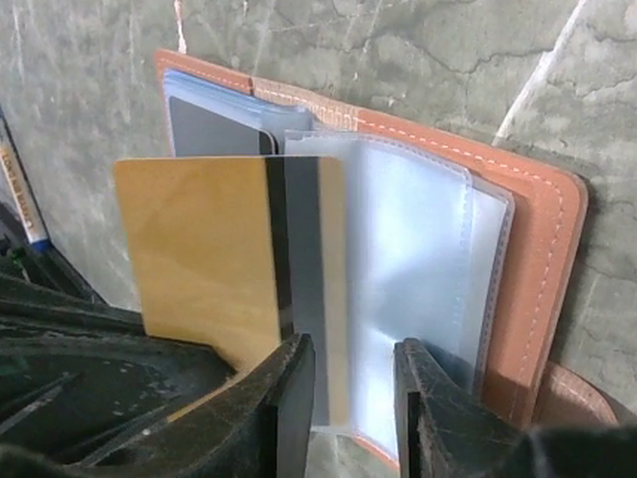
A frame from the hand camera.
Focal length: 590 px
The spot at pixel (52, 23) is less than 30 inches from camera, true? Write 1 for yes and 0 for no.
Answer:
1
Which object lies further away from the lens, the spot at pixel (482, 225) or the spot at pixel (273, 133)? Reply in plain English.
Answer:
Probably the spot at pixel (273, 133).
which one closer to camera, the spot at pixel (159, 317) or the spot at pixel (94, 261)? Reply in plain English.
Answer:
The spot at pixel (159, 317) sits closer.
